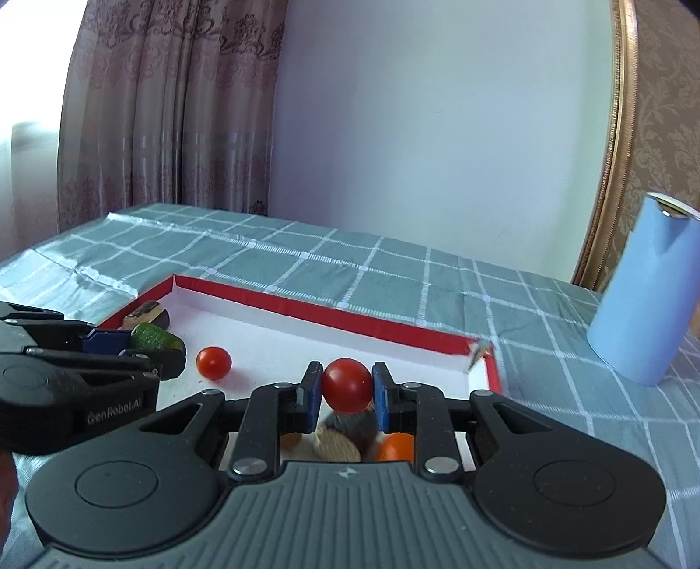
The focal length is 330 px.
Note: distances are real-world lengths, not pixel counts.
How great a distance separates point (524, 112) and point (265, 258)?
2.922 ft

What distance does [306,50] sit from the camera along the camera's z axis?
103.0cm

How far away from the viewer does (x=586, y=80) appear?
625 mm

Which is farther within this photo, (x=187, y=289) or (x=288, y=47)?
(x=288, y=47)

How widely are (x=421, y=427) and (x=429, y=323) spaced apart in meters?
0.297

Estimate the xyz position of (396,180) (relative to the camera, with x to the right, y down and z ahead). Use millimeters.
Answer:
(169, -387, 1078)

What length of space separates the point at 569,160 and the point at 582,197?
0.383ft

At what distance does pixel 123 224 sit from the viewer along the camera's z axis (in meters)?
0.537

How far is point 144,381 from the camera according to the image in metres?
0.114

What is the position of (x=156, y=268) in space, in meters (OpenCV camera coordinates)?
(-0.259, -0.033, 0.392)

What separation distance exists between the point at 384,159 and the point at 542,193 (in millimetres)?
546

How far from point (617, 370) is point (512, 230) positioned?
72.8 cm

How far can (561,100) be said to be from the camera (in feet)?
2.302

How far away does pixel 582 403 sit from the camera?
9.91 inches

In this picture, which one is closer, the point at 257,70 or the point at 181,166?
the point at 181,166

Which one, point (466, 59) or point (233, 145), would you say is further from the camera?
point (233, 145)

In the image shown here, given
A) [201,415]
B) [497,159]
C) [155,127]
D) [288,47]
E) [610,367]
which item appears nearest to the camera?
[201,415]

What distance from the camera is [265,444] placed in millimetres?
64

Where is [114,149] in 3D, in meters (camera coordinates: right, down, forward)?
(-0.703, -0.431, 0.734)

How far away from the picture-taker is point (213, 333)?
0.289m

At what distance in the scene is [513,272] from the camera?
555 mm

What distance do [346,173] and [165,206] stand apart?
68.6cm

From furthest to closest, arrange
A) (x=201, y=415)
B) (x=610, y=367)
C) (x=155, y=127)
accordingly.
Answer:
(x=155, y=127)
(x=610, y=367)
(x=201, y=415)
